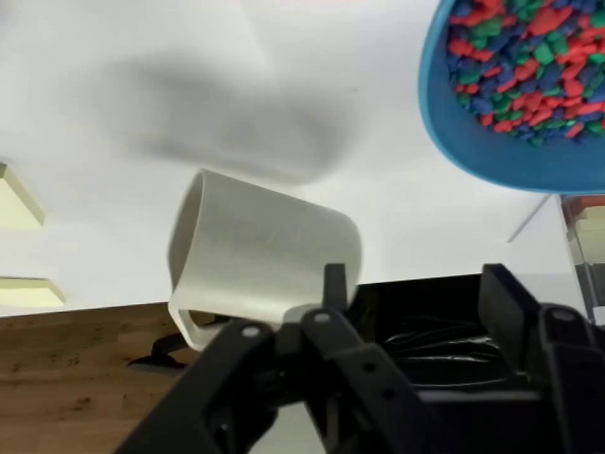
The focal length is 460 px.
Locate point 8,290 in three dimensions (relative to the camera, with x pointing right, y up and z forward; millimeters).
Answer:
(-323, -70, 532)

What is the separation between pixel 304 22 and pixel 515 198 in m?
0.231

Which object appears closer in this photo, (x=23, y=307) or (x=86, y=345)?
(x=23, y=307)

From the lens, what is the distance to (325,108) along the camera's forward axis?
9.93 inches

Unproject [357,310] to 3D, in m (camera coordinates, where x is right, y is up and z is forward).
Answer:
(0.164, -0.250, 1.371)

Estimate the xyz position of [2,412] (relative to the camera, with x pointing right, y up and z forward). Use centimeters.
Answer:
(-146.3, -90.6, 236.0)

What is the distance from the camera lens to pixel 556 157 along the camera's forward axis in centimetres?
19.7

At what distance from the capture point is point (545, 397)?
0.300 ft

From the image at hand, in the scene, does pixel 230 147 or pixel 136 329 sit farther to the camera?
pixel 136 329

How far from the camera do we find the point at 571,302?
31.2 cm

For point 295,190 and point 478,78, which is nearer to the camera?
point 478,78

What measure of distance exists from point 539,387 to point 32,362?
110.84 inches

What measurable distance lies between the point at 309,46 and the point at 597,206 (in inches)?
9.73

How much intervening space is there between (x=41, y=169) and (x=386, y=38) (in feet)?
0.775

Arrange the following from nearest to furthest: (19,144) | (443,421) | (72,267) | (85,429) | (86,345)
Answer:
(443,421), (19,144), (72,267), (85,429), (86,345)

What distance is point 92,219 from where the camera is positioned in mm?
384

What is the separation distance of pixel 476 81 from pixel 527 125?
0.042m

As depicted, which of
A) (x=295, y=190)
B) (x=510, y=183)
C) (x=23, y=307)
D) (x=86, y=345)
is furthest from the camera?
(x=86, y=345)

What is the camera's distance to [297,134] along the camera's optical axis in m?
0.274

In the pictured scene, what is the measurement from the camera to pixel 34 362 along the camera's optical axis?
96.02 inches

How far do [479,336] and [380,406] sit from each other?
157.0 cm

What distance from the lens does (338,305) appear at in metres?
0.135

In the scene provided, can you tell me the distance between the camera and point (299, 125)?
0.875 ft
